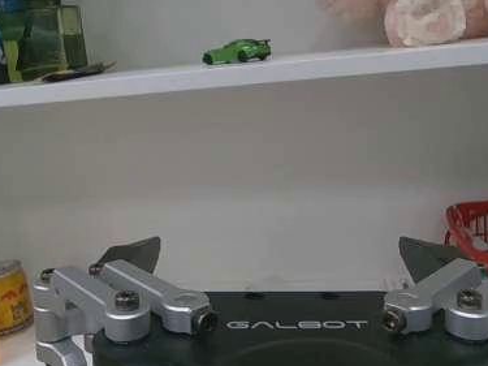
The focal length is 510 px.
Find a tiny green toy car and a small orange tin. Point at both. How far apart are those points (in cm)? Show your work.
Tiny green toy car: pixel (242, 51), depth ≈ 53.9 cm
Small orange tin: pixel (5, 278), depth ≈ 68.9 cm
Offset across the image ≈ 43.1 cm
Depth offset = 68.9 - 53.9 = 15.0 cm
Total distance = √(offset across the image² + depth offset²) = √(43.1² + 15.0²) = 45.6 cm
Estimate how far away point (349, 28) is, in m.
0.689
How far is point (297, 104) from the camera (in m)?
0.722
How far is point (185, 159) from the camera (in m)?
0.763
